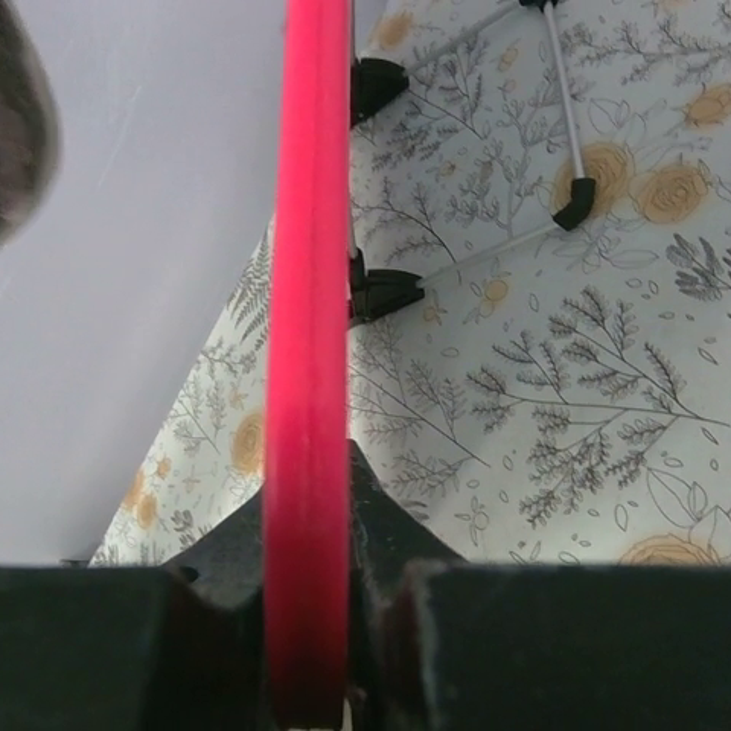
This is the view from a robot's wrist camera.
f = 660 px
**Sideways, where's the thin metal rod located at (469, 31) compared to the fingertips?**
right: 8.8 centimeters

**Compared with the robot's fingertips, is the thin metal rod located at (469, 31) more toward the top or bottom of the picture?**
top

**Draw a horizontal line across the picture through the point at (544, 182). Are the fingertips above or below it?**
below

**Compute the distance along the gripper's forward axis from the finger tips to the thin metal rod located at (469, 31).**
33.3 centimeters

